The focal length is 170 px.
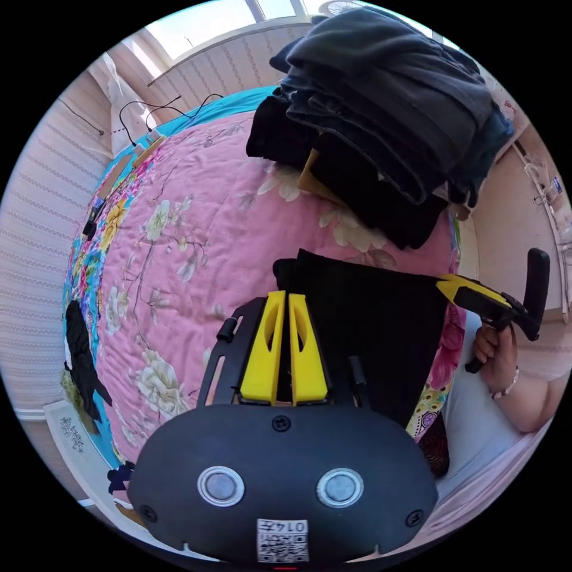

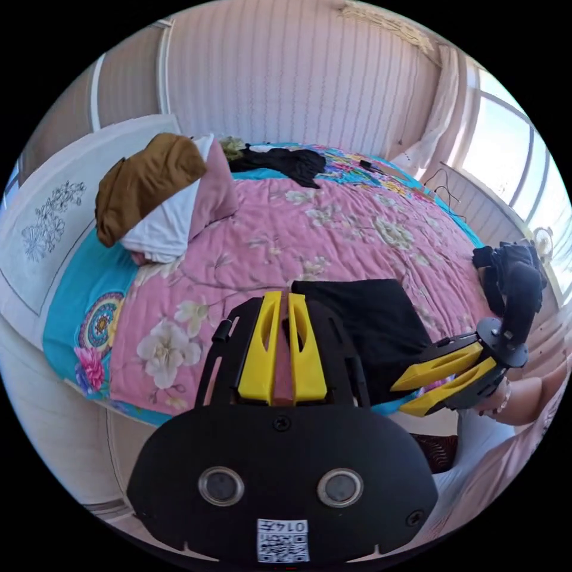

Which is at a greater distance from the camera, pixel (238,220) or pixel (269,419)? Pixel (238,220).
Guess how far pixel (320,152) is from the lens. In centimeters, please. 117.2 cm.
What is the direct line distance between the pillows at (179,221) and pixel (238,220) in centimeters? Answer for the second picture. 18.5 cm.
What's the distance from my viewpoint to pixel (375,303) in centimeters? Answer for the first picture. 22.2 cm.
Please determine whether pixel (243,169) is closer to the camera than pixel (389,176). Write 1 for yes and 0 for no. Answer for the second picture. 1
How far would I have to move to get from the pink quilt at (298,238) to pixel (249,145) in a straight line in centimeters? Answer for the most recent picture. 121.8 cm.
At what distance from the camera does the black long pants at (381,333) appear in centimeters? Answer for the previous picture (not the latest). 21.5 cm.
